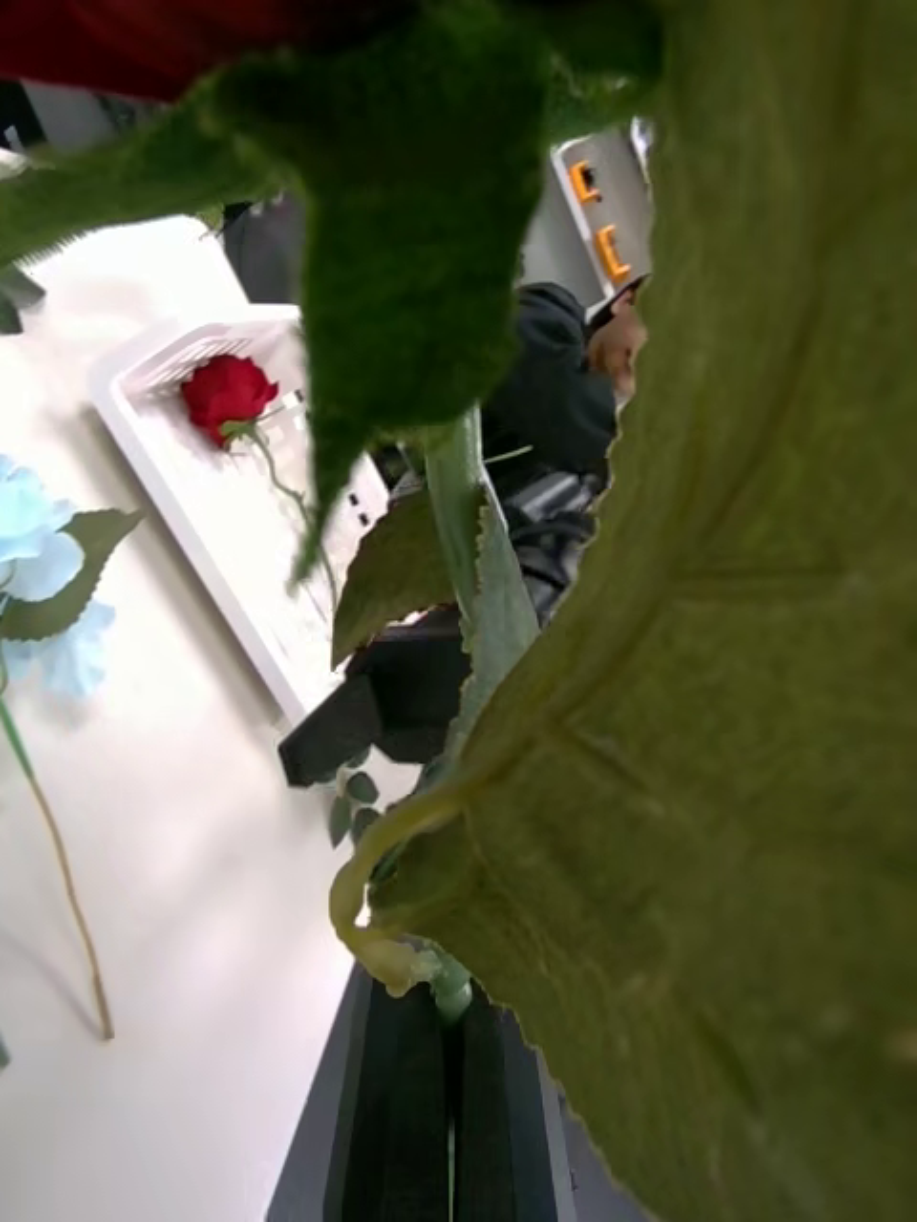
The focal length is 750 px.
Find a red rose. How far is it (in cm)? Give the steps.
Position in the image: (218, 392)
Edge pixels: (195, 424), (255, 365)
Span in pixels = sqrt((255 - 195)**2 + (424 - 365)**2) = 84 px
Real span ~ 8.0 cm
Depth = focal length * real span / span in pixels = 750 * 8.0 / 84 = 71.4 cm
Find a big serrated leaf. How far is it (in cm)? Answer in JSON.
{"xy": [96, 531], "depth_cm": 39.0}
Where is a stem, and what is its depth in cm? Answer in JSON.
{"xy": [100, 995], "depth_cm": 40.4}
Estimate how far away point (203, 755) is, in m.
0.559
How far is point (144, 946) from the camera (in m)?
0.445
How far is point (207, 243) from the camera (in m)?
0.913
